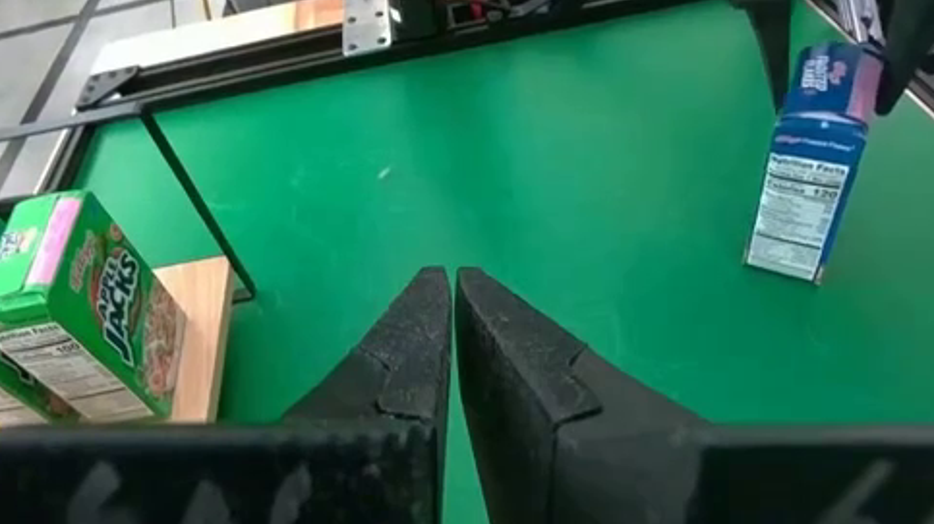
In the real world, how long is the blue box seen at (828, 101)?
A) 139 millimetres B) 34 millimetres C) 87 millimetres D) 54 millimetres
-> A)
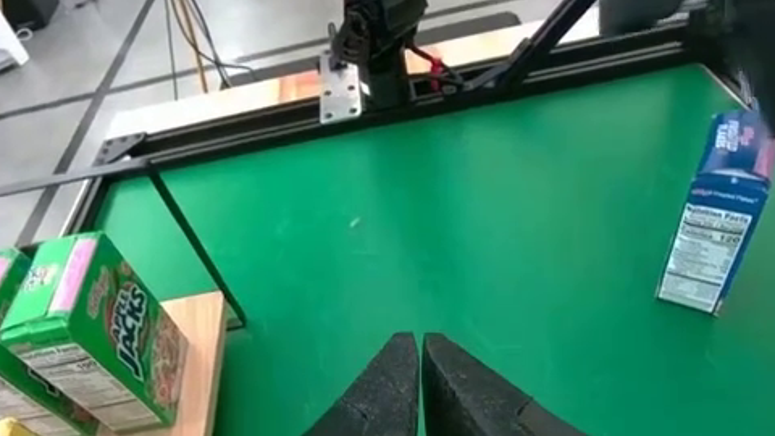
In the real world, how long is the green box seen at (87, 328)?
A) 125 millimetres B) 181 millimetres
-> A)
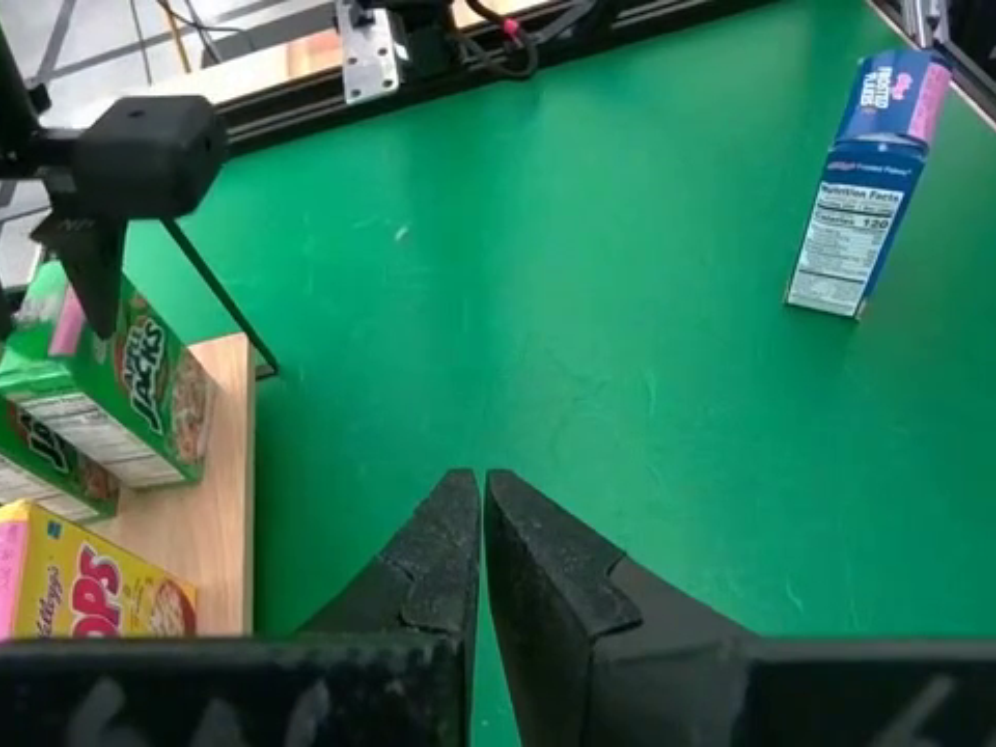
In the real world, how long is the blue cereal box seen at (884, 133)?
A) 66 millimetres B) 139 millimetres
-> B)
